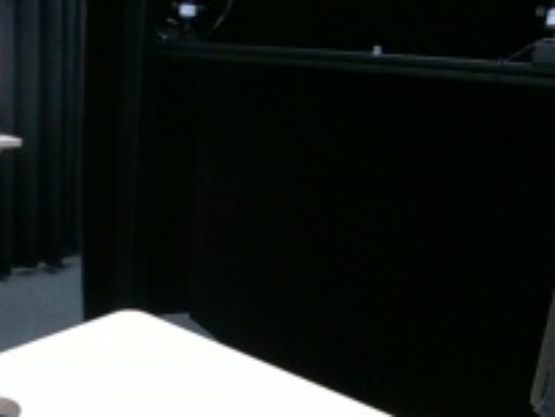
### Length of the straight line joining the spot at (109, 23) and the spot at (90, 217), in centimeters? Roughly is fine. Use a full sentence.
A string stretched from the spot at (109, 23) to the spot at (90, 217) would measure 55 cm.

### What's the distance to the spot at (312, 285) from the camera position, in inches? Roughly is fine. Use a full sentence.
From the viewpoint of this photo, the spot at (312, 285) is 60 in away.

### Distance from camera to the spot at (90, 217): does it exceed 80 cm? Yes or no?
Yes

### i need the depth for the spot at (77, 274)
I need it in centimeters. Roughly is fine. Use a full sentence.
In camera coordinates, the spot at (77, 274) has a depth of 268 cm.

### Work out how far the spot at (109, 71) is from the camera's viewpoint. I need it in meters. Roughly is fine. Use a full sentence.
The z-distance from the camera to the spot at (109, 71) is 1.63 m.

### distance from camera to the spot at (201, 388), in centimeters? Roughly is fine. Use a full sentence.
Relative to the camera, the spot at (201, 388) sits at a depth of 54 cm.

